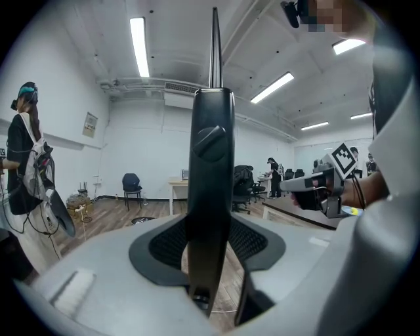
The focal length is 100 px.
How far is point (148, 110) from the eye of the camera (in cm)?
259.7

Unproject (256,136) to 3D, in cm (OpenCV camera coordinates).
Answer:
(207.5, -128.6, 394.4)

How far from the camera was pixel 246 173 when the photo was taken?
2.296m

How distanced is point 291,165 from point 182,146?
6.097 meters

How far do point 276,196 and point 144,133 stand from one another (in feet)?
17.303

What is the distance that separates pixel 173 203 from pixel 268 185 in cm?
353.4

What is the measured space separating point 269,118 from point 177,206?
5224 millimetres

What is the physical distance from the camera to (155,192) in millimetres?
2751

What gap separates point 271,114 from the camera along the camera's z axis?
401.0 cm

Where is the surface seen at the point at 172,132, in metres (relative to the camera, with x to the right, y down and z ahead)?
(-1.107, -1.071, 2.902)

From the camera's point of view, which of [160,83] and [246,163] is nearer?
[160,83]

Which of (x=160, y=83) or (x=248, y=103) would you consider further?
(x=248, y=103)

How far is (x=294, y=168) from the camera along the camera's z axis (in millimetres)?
4767

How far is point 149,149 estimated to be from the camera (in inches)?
105.35

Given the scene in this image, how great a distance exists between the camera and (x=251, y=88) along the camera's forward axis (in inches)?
105.12

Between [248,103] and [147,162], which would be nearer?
[147,162]

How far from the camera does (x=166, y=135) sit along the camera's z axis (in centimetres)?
284.4
